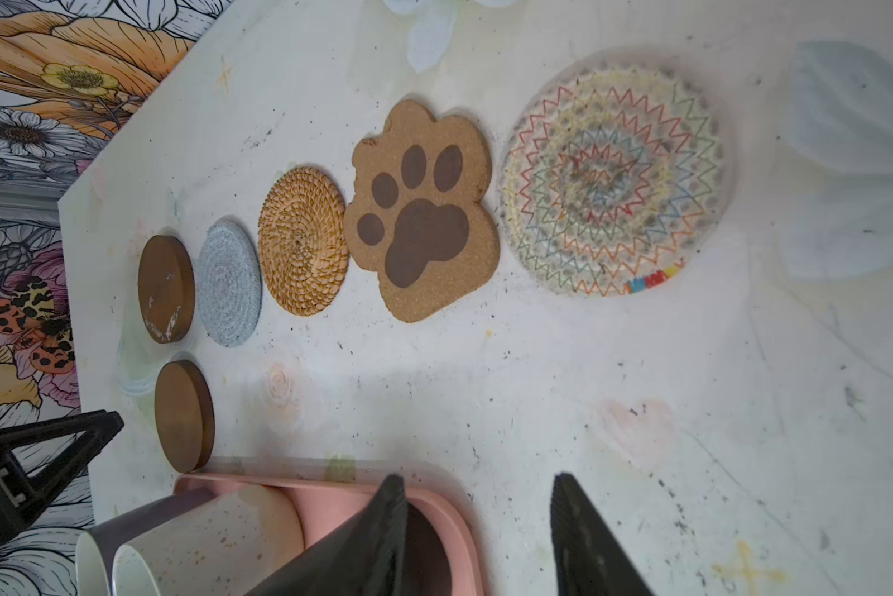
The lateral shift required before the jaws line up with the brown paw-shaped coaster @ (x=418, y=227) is 33 mm to the left.
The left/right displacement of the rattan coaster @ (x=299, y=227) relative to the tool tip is 134 mm to the left.
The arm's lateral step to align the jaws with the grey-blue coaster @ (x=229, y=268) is 220 mm to the left.
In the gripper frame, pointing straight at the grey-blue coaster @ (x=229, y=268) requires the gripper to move down.
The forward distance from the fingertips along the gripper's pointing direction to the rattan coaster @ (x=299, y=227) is 217 mm.
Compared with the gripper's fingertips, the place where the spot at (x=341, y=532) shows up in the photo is lower.
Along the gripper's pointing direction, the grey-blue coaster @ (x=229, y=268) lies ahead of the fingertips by 249 mm.
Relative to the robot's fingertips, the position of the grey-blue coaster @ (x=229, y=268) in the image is higher.
